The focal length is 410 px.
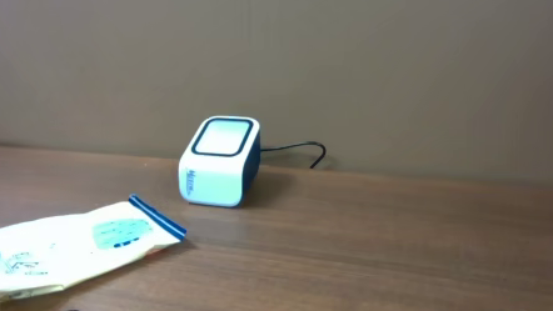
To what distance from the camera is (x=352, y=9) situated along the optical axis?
1.802ft

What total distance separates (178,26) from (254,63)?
0.417 ft

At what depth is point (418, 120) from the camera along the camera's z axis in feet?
1.90

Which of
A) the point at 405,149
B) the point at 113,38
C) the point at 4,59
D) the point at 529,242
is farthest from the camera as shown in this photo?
the point at 4,59

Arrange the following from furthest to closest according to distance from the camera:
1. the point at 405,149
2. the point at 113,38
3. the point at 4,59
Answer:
the point at 4,59 → the point at 113,38 → the point at 405,149

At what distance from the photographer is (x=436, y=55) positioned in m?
0.54

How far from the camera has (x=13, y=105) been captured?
0.76 m

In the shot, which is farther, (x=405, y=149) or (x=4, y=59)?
(x=4, y=59)

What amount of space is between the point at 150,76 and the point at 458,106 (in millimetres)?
468

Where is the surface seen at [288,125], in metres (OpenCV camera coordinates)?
(0.019, -0.046, 0.633)

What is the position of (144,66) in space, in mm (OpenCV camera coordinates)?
(-209, -141, 660)

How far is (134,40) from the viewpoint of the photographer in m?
0.65

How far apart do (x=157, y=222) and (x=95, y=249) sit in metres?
0.07

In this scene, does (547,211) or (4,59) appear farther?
(4,59)

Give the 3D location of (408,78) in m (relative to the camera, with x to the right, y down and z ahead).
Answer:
(0.182, -0.106, 0.562)

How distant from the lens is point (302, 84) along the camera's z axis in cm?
60.4

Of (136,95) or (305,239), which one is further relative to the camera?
(136,95)

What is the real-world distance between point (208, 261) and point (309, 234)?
119mm

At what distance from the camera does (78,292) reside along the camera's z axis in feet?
1.25

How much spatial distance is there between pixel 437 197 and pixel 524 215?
10.4 centimetres

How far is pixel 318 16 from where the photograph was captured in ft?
1.85

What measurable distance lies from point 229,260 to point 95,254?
13.3 cm

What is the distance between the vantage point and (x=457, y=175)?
23.34 inches
